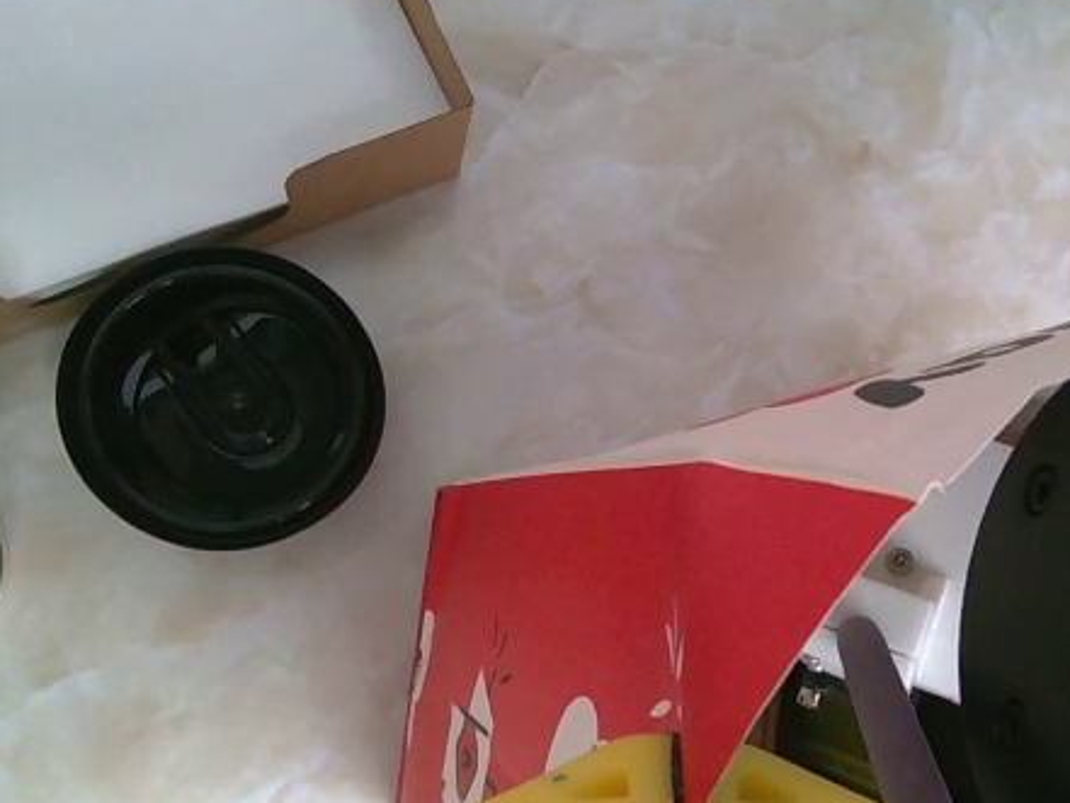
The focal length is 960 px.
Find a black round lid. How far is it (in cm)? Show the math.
Position in the image: (222, 396)
Opposite edges: (109, 288), (331, 509)
Size in the image = √((331 - 109)² + (509 - 288)²) = 313 px
True size ≈ 8.9 cm
Distance = focal length · true size / size in the image = 960 · 8.9 / 313 = 27.3 cm
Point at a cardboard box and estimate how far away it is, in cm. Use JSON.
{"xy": [416, 156], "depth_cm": 30.8}
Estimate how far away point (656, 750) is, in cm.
8.7
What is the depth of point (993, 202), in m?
0.413
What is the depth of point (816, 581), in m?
0.076
